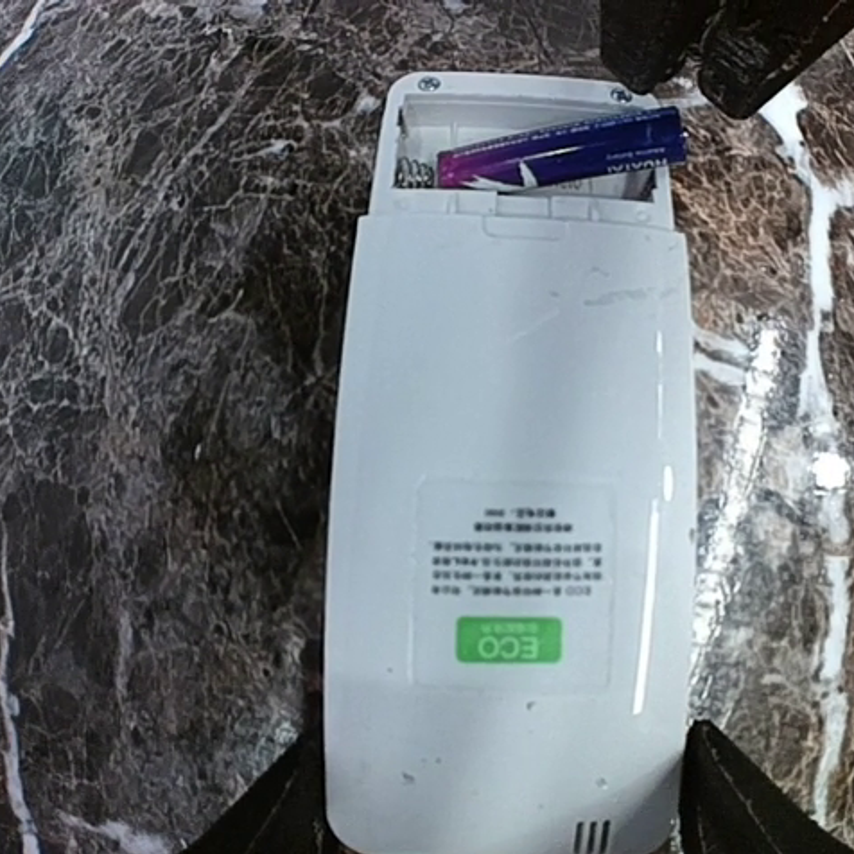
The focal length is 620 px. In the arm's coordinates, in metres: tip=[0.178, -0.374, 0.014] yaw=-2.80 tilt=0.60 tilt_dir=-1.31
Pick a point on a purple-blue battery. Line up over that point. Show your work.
Purple-blue battery: pixel (641, 139)
Where the gripper would land: (511, 759)
Error right in the image: about 0.022 m
Error up in the image: about 0.100 m
Image right, in the arm's axes = (cos(yaw), sin(yaw)) = (cos(-2.80), sin(-2.80)) = (-0.942, -0.335)
Image up, in the arm's axes = (-sin(yaw), cos(yaw)) = (0.335, -0.942)
Move = error right * image right + error up * image up = 0.022 * (-0.942, -0.335) + 0.100 * (0.335, -0.942) = (0.013, -0.102) m
Goal = tip + move = (0.178, -0.374) + (0.013, -0.102) = (0.191, -0.476) m
Distance to move = sqrt(0.013^2 + (-0.102)^2) = 0.103 m
Lined up already (within 0.02 m)? 0.103 >= 0.02, so no
